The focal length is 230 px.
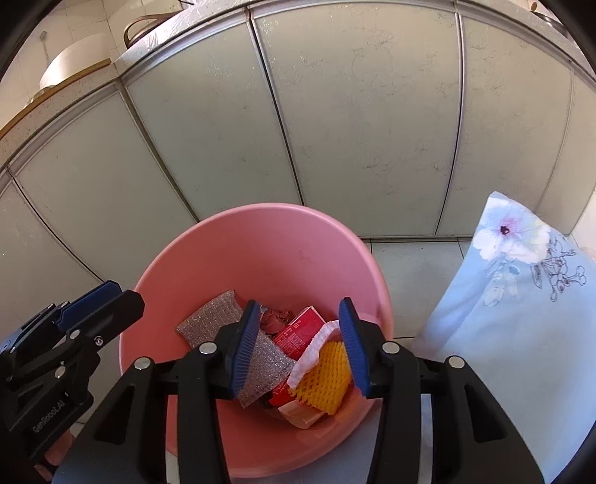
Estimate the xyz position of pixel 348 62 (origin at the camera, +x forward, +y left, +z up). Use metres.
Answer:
(0.320, -0.094, 0.341)

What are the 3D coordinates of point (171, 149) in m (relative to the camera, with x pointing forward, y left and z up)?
(0.522, 0.347, 0.263)

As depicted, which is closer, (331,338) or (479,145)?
(331,338)

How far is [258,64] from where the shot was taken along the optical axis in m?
0.34

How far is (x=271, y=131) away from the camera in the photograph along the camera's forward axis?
46.5cm

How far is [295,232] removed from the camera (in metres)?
0.22

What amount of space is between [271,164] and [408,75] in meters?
0.38

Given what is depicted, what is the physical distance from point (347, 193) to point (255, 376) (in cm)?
48.1

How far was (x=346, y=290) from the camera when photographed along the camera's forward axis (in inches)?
7.89

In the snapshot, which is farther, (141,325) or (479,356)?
(141,325)

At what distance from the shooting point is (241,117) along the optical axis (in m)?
0.44

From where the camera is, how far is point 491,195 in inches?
6.52

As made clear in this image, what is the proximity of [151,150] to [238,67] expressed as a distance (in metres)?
0.35

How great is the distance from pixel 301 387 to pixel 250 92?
1.684 feet

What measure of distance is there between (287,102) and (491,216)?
41.8 cm

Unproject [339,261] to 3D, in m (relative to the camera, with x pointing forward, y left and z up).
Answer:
(0.190, -0.035, -0.013)

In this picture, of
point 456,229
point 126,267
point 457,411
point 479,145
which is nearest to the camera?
point 457,411

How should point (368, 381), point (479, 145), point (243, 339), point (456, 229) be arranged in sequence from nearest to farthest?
1. point (368, 381)
2. point (243, 339)
3. point (479, 145)
4. point (456, 229)

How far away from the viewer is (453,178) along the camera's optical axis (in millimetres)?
467

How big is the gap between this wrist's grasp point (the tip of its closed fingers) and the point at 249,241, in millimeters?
131

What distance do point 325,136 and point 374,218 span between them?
11.15 inches

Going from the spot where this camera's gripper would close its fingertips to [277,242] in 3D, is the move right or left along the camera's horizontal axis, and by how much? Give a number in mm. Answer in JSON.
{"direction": "left", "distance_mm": 23}

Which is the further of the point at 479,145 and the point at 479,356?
the point at 479,145

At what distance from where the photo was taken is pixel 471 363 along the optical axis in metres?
0.09

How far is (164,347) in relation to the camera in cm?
19.1

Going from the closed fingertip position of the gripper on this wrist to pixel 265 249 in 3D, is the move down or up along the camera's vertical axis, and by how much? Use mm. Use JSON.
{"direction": "up", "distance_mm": 32}

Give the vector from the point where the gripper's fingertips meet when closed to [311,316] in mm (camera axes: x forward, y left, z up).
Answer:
(139, -15, -49)
